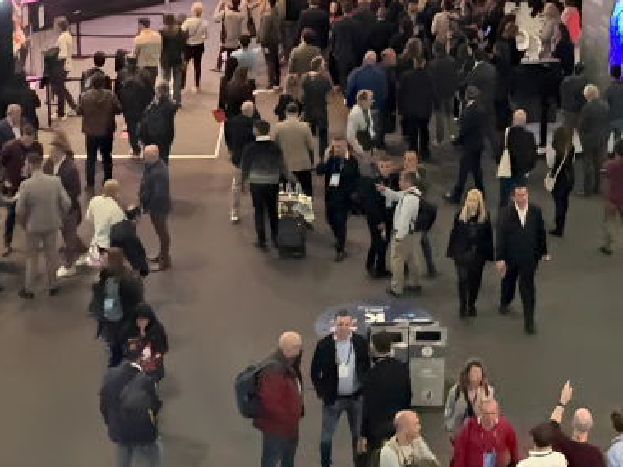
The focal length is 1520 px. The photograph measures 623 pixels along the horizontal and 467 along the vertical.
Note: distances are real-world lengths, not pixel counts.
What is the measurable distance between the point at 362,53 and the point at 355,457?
7.17 metres

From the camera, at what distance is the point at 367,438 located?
324 inches

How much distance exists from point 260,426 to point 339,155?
3.74 meters

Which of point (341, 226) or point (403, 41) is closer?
point (341, 226)

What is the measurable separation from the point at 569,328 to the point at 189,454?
3031 millimetres

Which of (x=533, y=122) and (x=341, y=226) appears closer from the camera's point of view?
(x=341, y=226)

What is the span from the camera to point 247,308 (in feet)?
36.8

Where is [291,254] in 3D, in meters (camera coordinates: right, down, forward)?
(-0.14, 0.16, 12.14)

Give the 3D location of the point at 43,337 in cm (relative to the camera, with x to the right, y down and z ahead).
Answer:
(-179, 70, 1087)

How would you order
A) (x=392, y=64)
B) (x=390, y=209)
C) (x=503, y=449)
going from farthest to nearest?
1. (x=392, y=64)
2. (x=390, y=209)
3. (x=503, y=449)

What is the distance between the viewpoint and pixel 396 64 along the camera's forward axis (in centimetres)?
1402

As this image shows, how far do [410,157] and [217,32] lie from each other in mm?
7959

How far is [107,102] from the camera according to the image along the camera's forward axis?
42.2ft

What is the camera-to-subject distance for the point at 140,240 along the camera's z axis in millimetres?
11545

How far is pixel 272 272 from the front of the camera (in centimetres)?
1189

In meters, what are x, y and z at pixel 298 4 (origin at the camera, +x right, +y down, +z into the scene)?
(-0.14, -2.49, 16.62)

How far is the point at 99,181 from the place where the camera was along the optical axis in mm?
13480

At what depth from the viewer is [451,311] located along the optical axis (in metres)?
11.1

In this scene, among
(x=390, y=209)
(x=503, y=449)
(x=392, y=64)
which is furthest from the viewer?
(x=392, y=64)

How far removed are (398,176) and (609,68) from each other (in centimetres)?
350

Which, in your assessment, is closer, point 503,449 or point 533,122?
point 503,449

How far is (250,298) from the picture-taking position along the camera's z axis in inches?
448

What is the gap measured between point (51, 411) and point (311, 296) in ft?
7.57
